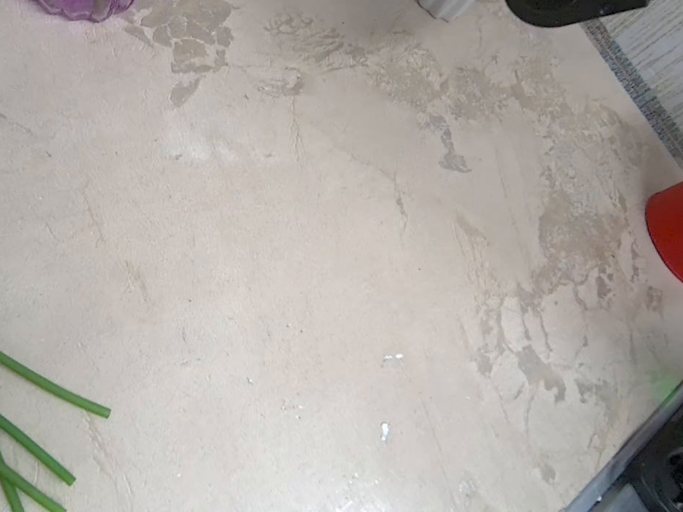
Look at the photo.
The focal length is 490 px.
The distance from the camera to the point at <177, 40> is 37 cm.
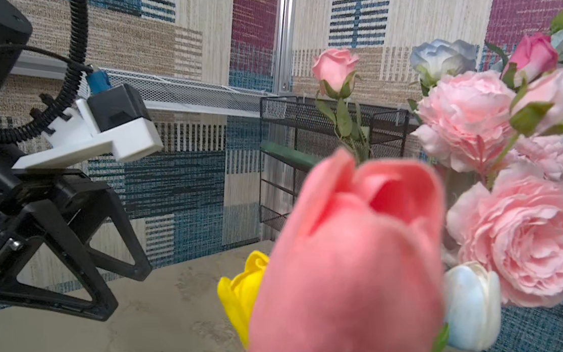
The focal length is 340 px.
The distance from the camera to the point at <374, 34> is 76 cm.
